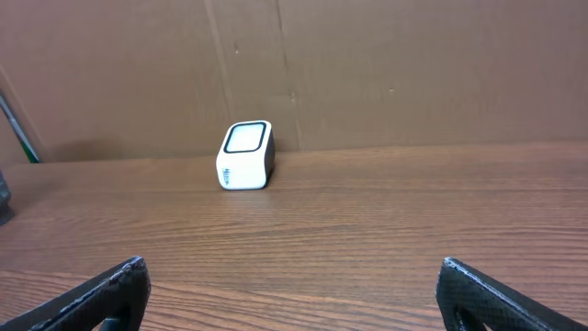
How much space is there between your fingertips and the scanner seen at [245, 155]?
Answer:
0.438 metres
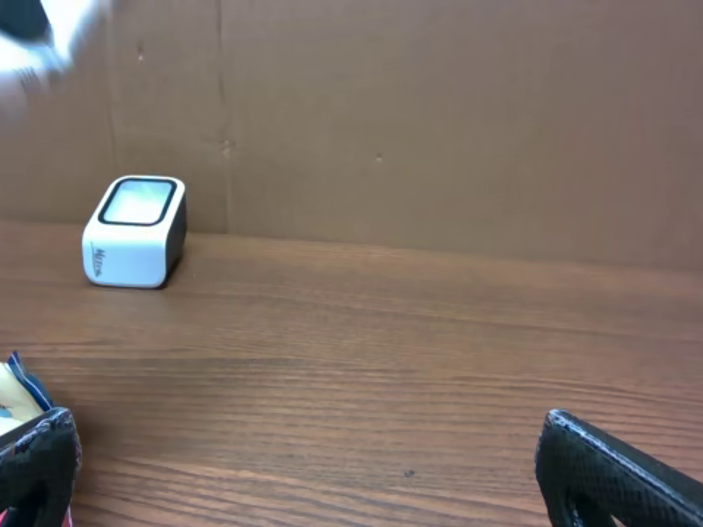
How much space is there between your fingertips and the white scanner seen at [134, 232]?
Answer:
0.438 metres
